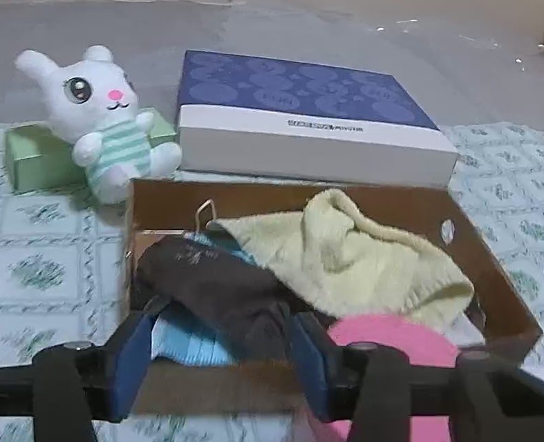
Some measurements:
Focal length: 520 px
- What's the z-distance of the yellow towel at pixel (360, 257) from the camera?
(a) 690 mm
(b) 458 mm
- (b)
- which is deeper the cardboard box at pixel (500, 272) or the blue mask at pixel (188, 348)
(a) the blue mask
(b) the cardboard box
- (b)
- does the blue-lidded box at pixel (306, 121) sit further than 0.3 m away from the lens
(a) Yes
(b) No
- (a)
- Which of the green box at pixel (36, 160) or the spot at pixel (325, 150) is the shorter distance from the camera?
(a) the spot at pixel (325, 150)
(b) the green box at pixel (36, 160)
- (b)
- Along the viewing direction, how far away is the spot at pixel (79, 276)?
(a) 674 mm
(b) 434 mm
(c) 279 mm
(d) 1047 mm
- (b)
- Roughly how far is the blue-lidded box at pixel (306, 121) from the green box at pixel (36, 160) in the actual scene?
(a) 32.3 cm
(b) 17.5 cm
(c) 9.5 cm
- (a)
